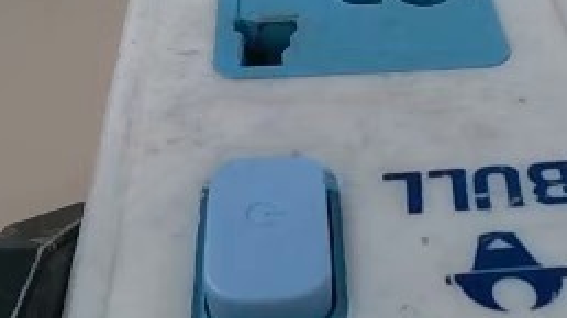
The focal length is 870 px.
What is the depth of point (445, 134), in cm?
8.2
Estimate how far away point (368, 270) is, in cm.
7.1
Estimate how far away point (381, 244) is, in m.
0.073
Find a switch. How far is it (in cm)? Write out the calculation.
Location: (267, 253)
Opposite edges: (203, 245), (330, 245)
Span in the image = 330 - 203 = 127 px
True span ≈ 1.0 cm
Depth = focal length * true span / span in the image = 870 * 1.0 / 127 = 6.9 cm
